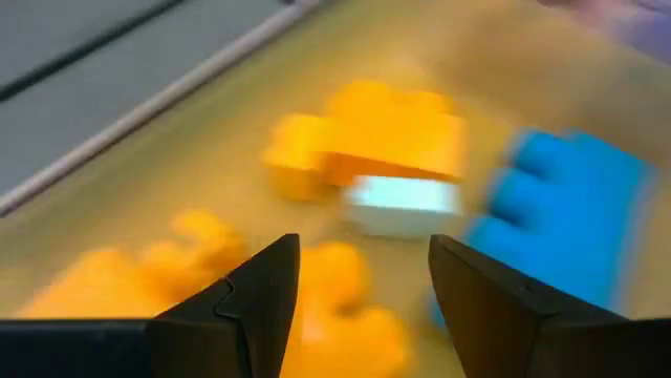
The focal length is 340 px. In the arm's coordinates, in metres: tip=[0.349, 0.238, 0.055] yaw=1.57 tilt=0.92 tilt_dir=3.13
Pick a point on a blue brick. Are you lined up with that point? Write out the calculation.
Blue brick: at (567, 210)
Going straight down, the gripper lands at: (361, 282)
Error right in the image ≈ 0.093 m
Error up in the image ≈ 0.032 m
Image right, in the arm's axes = (cos(yaw), sin(yaw)) = (cos(1.57), sin(1.57)) = (0.001, 1.000)
Image up, in the arm's axes = (-sin(yaw), cos(yaw)) = (-1.000, 0.001)
Move = error right · image right + error up · image up = 0.093 · (0.001, 1.000) + 0.032 · (-1.000, 0.001) = (-0.032, 0.093) m
Goal = tip + move = (0.349, 0.238) + (-0.032, 0.093) = (0.317, 0.331) m
Length of the move = √((-0.032)² + 0.093²) = 0.098 m
Lined up (within 0.02 m)? 0.098 ≥ 0.02, so no
